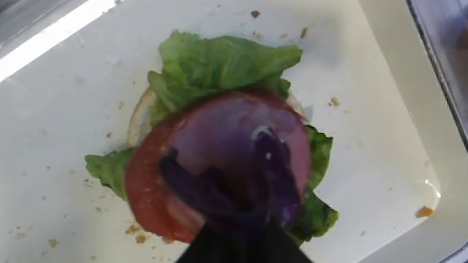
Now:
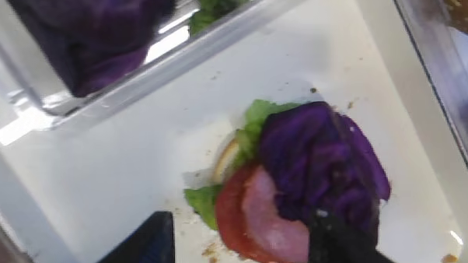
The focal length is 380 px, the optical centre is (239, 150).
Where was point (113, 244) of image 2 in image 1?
[9, 230]
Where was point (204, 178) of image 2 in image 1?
[118, 139]
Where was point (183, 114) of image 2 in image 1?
[75, 55]
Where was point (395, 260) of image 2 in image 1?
[362, 218]
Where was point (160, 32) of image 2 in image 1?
out of view
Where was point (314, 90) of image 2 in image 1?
[254, 13]
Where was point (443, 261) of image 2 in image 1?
[417, 214]
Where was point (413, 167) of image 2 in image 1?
[383, 108]
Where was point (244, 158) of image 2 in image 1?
[164, 112]
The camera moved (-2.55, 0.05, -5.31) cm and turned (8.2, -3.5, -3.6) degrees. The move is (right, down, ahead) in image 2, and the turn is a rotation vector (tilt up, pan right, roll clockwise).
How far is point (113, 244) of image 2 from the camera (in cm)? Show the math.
In image 1: (9, 230)
Lens distortion: small
Without the rotation = (9, 230) rotated by (-8.2, 3.5, 3.6) degrees = (25, 271)
Parallax in x = 25 − 113 = -88 px
Pixels from centre = 25 − 239 = -214 px
Depth = (focal length × move right − pixels from centre × move ahead) ÷ parallax = (380 × (-2.55) − (-214) × (-5.31)) ÷ (-88) = (-969 − 1136.34) ÷ (-88) = -2105.34 ÷ (-88) = 23.9 cm
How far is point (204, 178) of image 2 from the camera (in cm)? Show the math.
In image 1: (118, 139)
Lens distortion: small
Without the rotation = (118, 139) rotated by (-8.2, 3.5, 3.6) degrees = (142, 186)
Parallax in x = 142 − 204 = -62 px
Pixels from centre = 142 − 239 = -97 px
Depth = (focal length × move right − pixels from centre × move ahead) ÷ parallax = (380 × (-2.55) − (-97) × (-5.31)) ÷ (-62) = (-969 − 515.07) ÷ (-62) = -1484.07 ÷ (-62) = 23.9 cm
